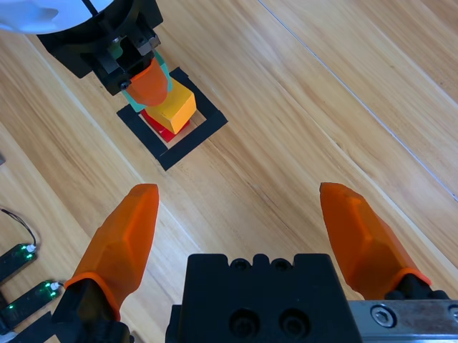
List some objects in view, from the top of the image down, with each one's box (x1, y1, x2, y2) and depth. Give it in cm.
1. yellow block: [145, 79, 197, 134]; 28.1 cm
2. red block: [140, 109, 190, 142]; 35.6 cm

